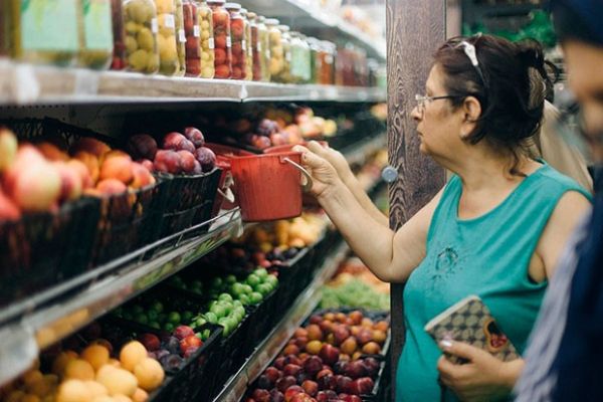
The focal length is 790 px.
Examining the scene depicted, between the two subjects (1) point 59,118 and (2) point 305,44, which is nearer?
(1) point 59,118

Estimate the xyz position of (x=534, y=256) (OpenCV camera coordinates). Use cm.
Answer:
(60, 14, 203)

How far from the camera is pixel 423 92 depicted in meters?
2.81

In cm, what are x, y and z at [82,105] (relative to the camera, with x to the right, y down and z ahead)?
(-71, -31, 257)

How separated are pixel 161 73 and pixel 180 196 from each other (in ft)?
1.17

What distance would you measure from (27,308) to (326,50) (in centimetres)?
365

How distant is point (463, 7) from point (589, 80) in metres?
3.08

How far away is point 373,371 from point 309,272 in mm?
666

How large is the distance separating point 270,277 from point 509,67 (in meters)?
1.27

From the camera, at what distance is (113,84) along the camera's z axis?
5.10 feet

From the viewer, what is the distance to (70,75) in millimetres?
1353

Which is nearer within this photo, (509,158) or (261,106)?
(509,158)

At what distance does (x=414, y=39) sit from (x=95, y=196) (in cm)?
166

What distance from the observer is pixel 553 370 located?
128 cm

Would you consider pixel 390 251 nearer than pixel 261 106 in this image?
Yes

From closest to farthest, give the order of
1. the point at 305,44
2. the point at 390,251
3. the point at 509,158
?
1. the point at 509,158
2. the point at 390,251
3. the point at 305,44

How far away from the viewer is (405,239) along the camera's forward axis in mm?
2564

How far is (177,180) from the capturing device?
1.91 metres

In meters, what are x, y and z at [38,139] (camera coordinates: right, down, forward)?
(-0.63, -0.15, 1.88)

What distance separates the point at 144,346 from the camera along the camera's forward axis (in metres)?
2.03

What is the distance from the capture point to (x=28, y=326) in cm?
123

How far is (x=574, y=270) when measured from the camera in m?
1.26

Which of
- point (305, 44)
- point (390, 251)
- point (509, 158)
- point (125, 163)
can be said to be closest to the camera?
point (125, 163)
